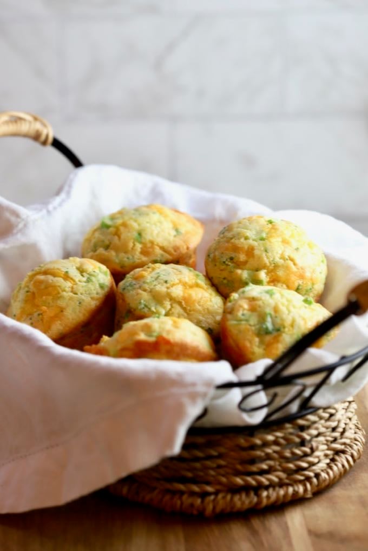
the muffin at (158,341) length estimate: 66 mm
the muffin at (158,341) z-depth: 584 mm
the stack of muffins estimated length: 181 mm
